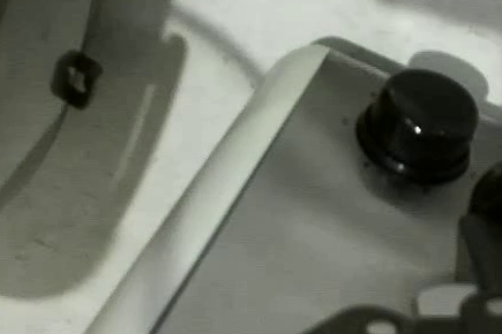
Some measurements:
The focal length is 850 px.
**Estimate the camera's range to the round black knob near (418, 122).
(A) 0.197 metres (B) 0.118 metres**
(A) 0.197 metres

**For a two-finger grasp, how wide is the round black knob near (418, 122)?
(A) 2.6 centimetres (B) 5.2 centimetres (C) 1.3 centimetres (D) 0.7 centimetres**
(A) 2.6 centimetres

